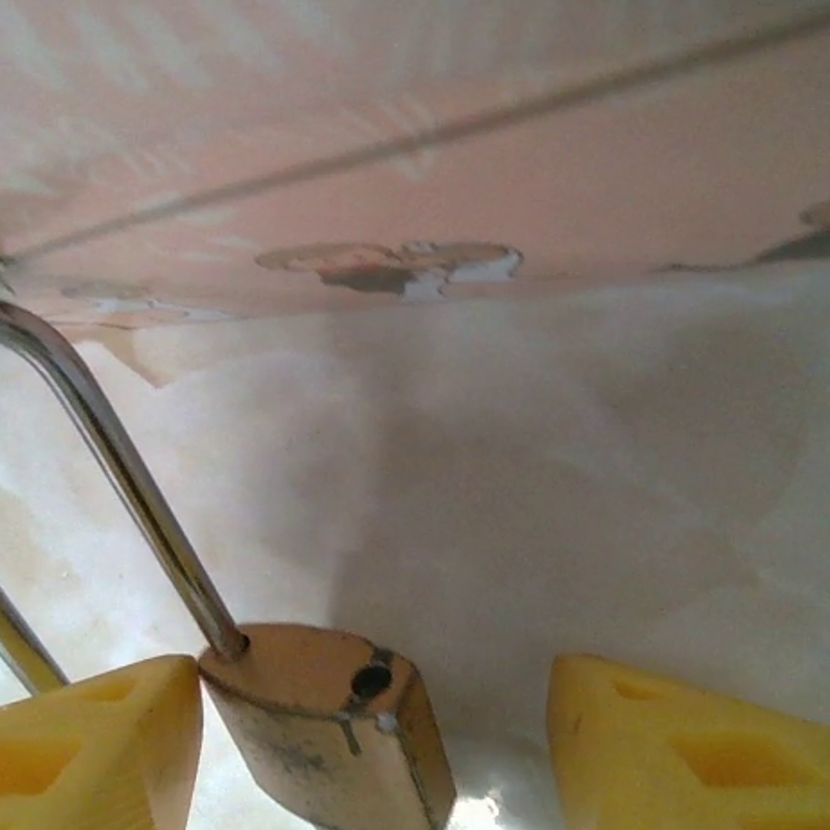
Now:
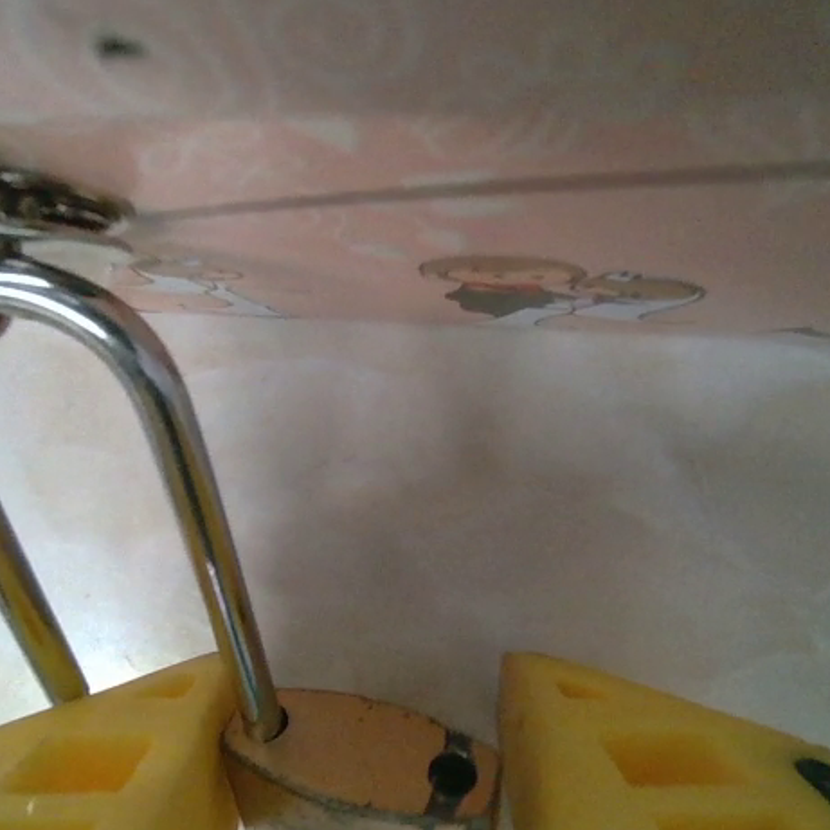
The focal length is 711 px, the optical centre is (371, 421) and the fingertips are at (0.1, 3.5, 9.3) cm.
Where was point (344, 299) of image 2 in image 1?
[258, 296]
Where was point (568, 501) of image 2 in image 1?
[506, 457]
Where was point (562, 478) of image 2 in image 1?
[498, 435]
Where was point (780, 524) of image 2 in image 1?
[713, 461]
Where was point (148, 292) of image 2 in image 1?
[110, 313]
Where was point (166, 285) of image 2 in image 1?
[111, 305]
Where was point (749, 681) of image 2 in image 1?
[700, 617]
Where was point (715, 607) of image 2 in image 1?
[658, 547]
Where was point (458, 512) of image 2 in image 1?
[410, 476]
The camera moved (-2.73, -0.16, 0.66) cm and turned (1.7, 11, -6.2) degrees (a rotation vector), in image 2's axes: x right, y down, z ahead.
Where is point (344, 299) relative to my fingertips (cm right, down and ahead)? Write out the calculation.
Same point in image 1: (258, 296)
Lens distortion: small
Corrected for the turn = (258, 296) rotated by (-1.7, -11, 6.2) degrees = (127, 293)
Disparity in x = 127 - 344 = -217 px
Pixels from centre = 127 - 371 = -244 px
Depth = (focal length * move right - pixels from centre * move ahead) / disparity = (711 * (-2.73) - (-244) * 0.66) / (-217) = (-1941.03 - (-161.04)) / (-217) = -1779.99 / (-217) = 8.2 cm
Right of the camera = (x - centre x) * depth / focal length = (344 - 371) * 8.2 / 711 = -0.3 cm
Down from the camera = (y - centre y) * depth / focal length = (299 - 421) * 8.2 / 711 = -1.4 cm
Offset = (right, down, depth) - fingertips = (-0.3, -1.4, 8.2) - (0.1, 3.5, 9.3) = (-0.4, -4.9, -1.1) cm
Would closing now pinch that exact spot? no
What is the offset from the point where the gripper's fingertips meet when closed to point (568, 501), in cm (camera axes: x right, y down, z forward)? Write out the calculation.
Same point in image 1: (506, 457)
Lens distortion: small
Corrected for the turn = (506, 457) rotated by (-1.7, -11, 6.2) degrees = (363, 484)
Disparity in x = 363 - 568 = -205 px
Pixels from centre = 363 - 371 = -8 px
Depth = (focal length * move right - pixels from centre * move ahead) / disparity = (711 * (-2.73) - (-8) * 0.66) / (-205) = (-1941.03 - (-5.28)) / (-205) = -1935.75 / (-205) = 9.4 cm
Right of the camera = (x - centre x) * depth / focal length = (568 - 371) * 9.4 / 711 = 2.6 cm
Down from the camera = (y - centre y) * depth / focal length = (501 - 421) * 9.4 / 711 = 1.1 cm
Offset = (right, down, depth) - fingertips = (2.6, 1.1, 9.4) - (0.1, 3.5, 9.3) = (2.5, -2.4, 0.1) cm
Would closing now pinch that exact spot? no
